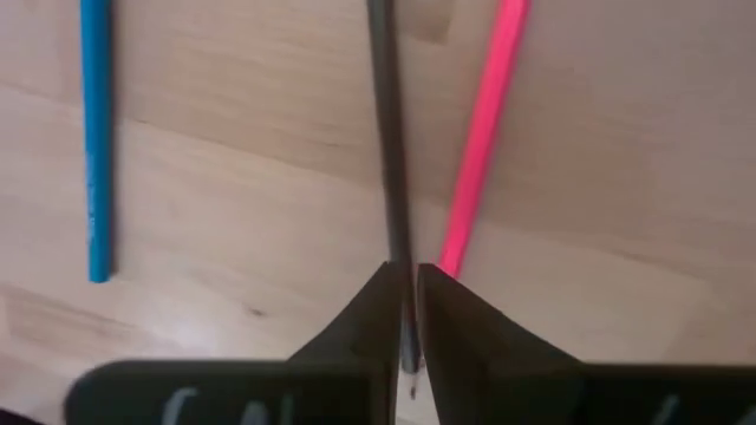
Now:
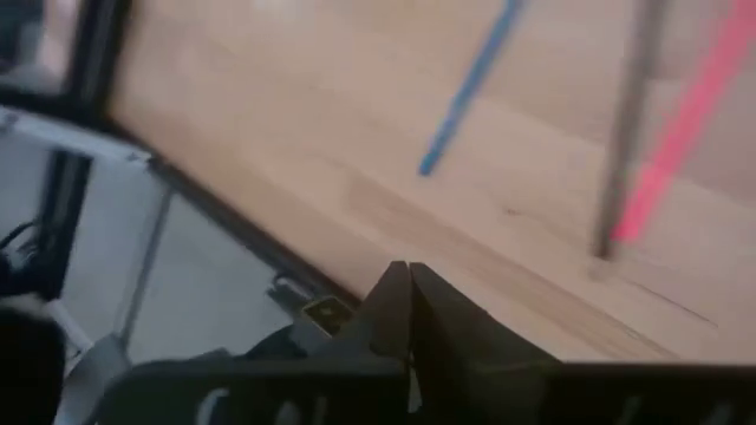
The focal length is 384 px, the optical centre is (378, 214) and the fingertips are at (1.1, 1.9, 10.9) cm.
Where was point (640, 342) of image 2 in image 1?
out of view
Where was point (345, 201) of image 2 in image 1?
[9, 324]
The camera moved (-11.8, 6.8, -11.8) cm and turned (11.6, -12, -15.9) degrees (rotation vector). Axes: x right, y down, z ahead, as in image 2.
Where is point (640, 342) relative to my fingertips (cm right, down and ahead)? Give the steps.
Same point in image 1: out of view, so can't triangulate
Depth ~ 23.4 cm
Right of the camera ~ 16.2 cm
Down from the camera ~ 8.0 cm
Offset = (right, down, depth) - fingertips = (16.2, 8.0, 23.4) - (1.1, 1.9, 10.9) = (15.1, 6.1, 12.5) cm
Would closing now pinch that exact spot? no
